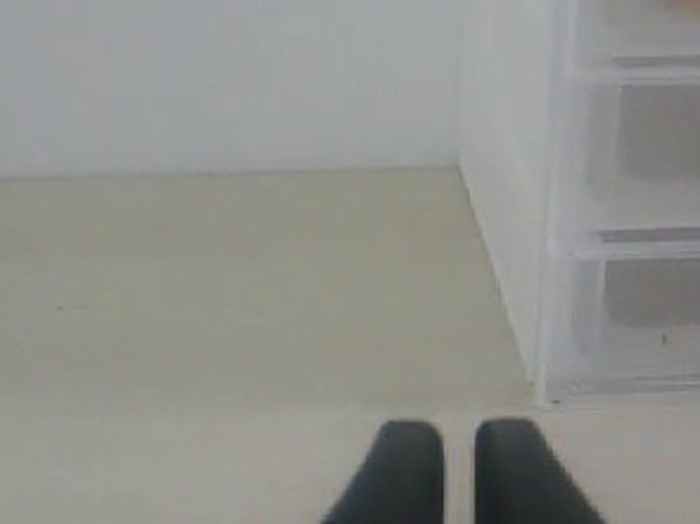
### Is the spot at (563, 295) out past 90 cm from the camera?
no

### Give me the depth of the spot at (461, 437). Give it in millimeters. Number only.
426

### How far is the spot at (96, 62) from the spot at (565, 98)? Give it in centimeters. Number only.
32.1

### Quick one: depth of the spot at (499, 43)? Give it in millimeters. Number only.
509

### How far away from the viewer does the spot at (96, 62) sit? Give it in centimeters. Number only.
64.3

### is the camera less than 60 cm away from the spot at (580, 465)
yes

